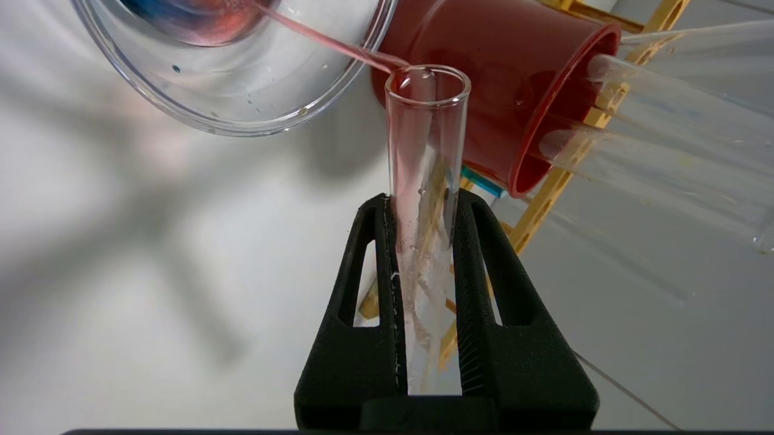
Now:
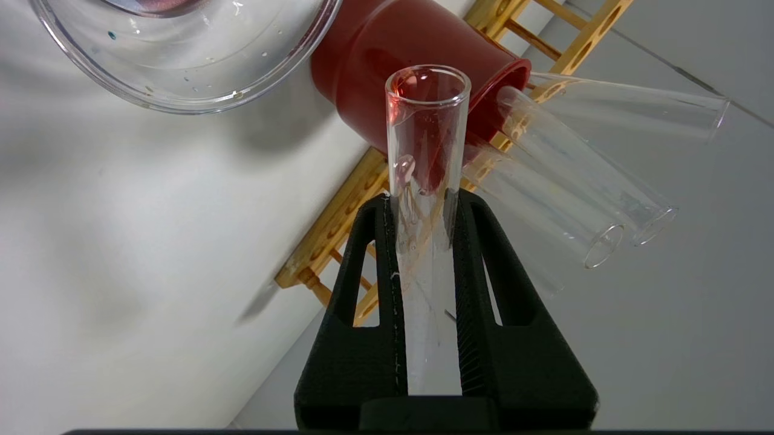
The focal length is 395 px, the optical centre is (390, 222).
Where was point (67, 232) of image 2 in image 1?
[159, 272]
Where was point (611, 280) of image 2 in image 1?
[744, 278]
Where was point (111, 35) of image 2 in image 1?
[176, 68]
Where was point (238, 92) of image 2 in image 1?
[303, 108]
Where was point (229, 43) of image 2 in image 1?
[290, 67]
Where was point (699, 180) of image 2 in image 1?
out of view
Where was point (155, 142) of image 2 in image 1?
[230, 175]
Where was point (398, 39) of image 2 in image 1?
[462, 32]
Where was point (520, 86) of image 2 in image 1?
[613, 53]
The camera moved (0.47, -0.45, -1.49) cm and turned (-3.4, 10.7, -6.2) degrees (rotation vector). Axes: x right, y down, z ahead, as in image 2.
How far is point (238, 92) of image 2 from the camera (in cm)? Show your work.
Match in image 1: (303, 108)
Lens distortion: small
Corrected for the turn = (303, 108) rotated by (3.4, -10.7, 6.2) degrees = (234, 61)
Disparity in y = 61 - 92 = -31 px
Pixels from centre = 61 - 222 = -161 px
Depth = (focal length * move down - pixels from centre * move ahead) / disparity = (395 * (-0.45) - (-161) * (-1.49)) / (-31) = (-177.75 - 239.89) / (-31) = -417.64 / (-31) = 13.5 cm
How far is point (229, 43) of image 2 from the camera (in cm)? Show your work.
Match in image 1: (290, 67)
Lens distortion: small
Corrected for the turn = (290, 67) rotated by (3.4, -10.7, 6.2) degrees = (224, 13)
Disparity in y = 13 - 43 = -30 px
Pixels from centre = 13 - 222 = -209 px
Depth = (focal length * move down - pixels from centre * move ahead) / disparity = (395 * (-0.45) - (-209) * (-1.49)) / (-30) = (-177.75 - 311.41) / (-30) = -489.16 / (-30) = 16.3 cm
